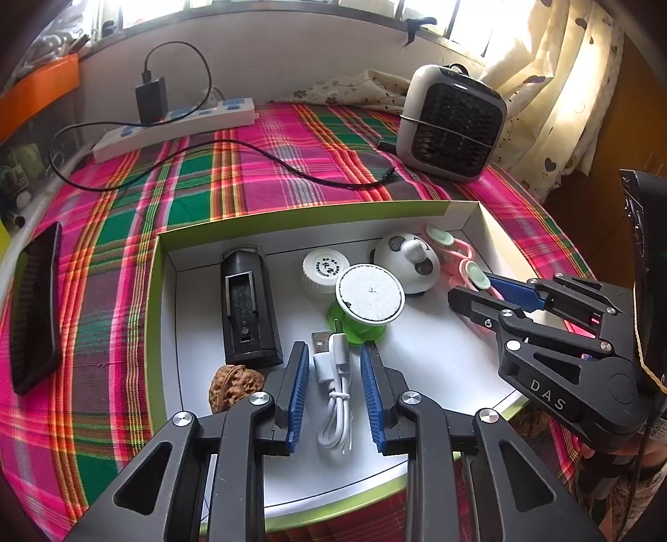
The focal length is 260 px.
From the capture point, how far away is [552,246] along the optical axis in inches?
9.90

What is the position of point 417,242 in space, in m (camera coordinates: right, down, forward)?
(0.052, -0.026, 0.152)

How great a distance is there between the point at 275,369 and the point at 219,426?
0.053m

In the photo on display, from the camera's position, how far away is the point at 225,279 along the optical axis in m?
0.122

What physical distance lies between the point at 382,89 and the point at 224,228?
0.444 meters

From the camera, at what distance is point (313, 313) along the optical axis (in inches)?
5.65

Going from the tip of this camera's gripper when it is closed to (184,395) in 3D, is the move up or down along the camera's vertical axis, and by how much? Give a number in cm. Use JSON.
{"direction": "down", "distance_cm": 2.1}

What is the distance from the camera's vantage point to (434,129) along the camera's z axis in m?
0.223

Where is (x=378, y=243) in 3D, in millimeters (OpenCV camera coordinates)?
(30, -27, 169)

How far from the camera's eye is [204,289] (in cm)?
14.1

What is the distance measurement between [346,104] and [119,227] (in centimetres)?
41.9

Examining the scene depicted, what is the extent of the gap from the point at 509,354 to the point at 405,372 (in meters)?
0.058

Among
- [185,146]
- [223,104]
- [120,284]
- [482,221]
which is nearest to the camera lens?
[120,284]

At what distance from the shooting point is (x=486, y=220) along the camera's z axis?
18.3 cm

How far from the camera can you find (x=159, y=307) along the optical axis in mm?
105

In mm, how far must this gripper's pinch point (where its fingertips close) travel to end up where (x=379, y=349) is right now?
27

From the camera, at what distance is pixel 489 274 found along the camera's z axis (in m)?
0.156

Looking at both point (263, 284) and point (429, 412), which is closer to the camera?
point (429, 412)

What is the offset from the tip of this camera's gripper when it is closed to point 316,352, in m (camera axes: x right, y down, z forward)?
(-0.008, -0.001, -0.006)

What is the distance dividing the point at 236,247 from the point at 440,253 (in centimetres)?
13.4

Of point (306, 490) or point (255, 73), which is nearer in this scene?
point (306, 490)

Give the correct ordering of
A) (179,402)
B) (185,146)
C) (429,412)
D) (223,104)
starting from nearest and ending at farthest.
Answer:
(429,412) < (179,402) < (185,146) < (223,104)

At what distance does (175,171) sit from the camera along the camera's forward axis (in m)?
0.211

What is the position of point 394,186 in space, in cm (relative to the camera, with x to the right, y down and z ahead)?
(6.0, -9.7, 23.6)

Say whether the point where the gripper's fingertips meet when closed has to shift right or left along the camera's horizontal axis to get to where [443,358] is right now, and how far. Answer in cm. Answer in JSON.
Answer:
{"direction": "right", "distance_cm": 6.6}

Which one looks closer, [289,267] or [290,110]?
[289,267]
